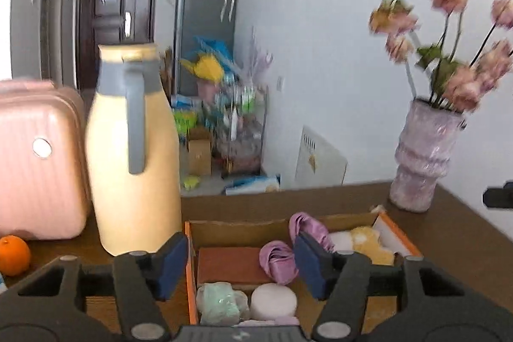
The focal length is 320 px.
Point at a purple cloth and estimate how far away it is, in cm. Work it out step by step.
Pixel: (276, 257)
Edges: (266, 243), (291, 281)
Apparent size = √((291 - 266)² + (281 - 243)²) = 45 px
Physical size ≈ 5.9 cm
Distance = focal length × physical size / apparent size = 320 × 5.9 / 45 = 42.0 cm
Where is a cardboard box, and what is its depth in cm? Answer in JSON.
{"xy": [202, 233], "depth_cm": 45.8}
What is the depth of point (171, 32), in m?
4.232
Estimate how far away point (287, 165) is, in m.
1.886
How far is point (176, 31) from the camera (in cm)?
276.5
